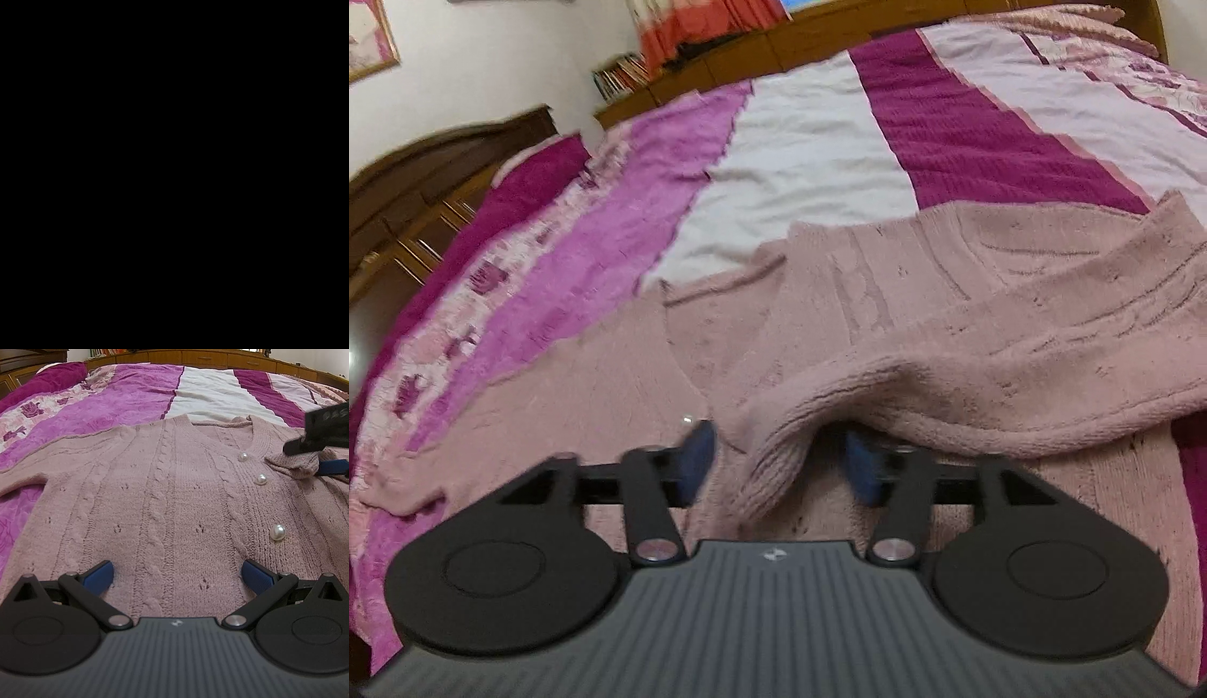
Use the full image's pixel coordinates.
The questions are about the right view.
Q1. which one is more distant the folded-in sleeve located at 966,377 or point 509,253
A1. point 509,253

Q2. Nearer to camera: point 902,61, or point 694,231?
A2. point 694,231

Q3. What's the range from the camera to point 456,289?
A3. ~72.4 centimeters

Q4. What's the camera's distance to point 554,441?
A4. ~27.0 centimeters

